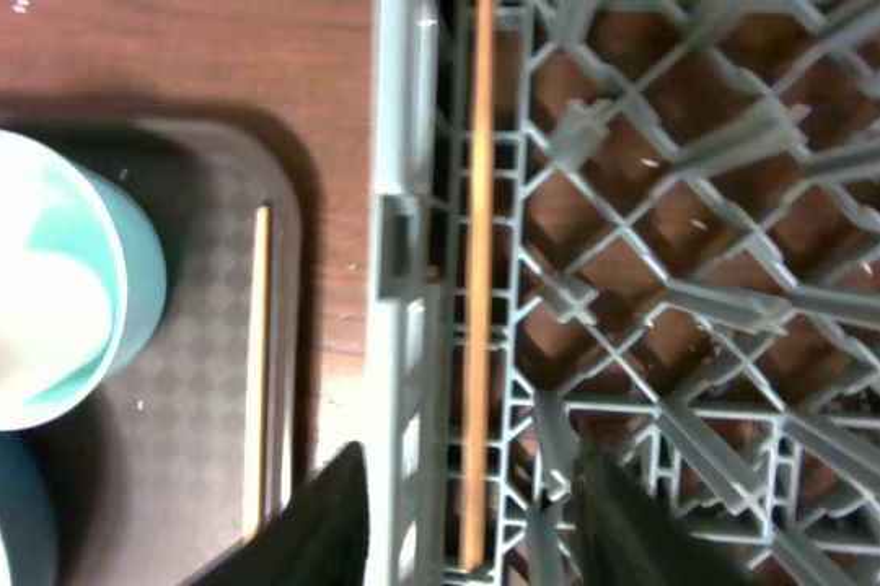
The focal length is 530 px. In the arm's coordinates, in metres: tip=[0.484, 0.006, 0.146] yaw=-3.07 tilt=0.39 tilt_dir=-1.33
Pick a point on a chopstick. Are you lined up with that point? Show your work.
Chopstick: at (475, 244)
Going straight down, the gripper lands at: (483, 360)
Error right in the image ≈ -0.004 m
Error up in the image ≈ 0.048 m
Image right, in the arm's axes = (cos(yaw), sin(yaw)) = (cos(-3.07), sin(-3.07)) = (-0.997, -0.072)
Image up, in the arm's axes = (-sin(yaw), cos(yaw)) = (0.072, -0.997)
Move = error right · image right + error up · image up = -0.004 · (-0.997, -0.072) + 0.048 · (0.072, -0.997) = (0.007, -0.048) m
Goal = tip + move = (0.484, 0.006) + (0.007, -0.048) = (0.491, -0.042) m
Distance to move = √(0.007² + (-0.048)²) = 0.049 m
Lined up (within 0.02 m)? 0.049 ≥ 0.02, so no
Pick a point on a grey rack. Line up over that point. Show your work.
Grey rack: at (409, 375)
Going straight down, the gripper lands at: (483, 360)
Error right in the image ≈ -0.022 m
Error up in the image ≈ 0.005 m (measured in the arm's xy plane; from this camera angle, the point appears below the landing spot)
Image right, in the arm's axes = (cos(yaw), sin(yaw)) = (cos(-3.07), sin(-3.07)) = (-0.997, -0.072)
Image up, in the arm's axes = (-sin(yaw), cos(yaw)) = (0.072, -0.997)
Move = error right · image right + error up · image up = -0.022 · (-0.997, -0.072) + 0.005 · (0.072, -0.997) = (0.022, -0.003) m
Goal = tip + move = (0.484, 0.006) + (0.022, -0.003) = (0.506, 0.003) m
Distance to move = √(0.022² + (-0.003)²) = 0.022 m
Already lined up (within 0.02 m)? 0.022 ≥ 0.02, so no
